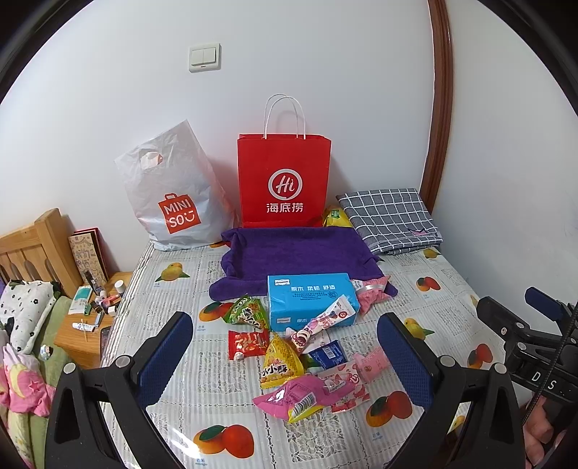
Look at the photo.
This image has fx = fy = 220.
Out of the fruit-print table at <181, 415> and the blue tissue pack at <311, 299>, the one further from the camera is the blue tissue pack.
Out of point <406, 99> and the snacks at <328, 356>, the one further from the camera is point <406, 99>.
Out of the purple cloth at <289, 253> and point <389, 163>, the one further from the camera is point <389, 163>.
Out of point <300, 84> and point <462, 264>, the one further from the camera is point <462, 264>.
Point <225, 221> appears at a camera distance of fifty-seven centimetres.
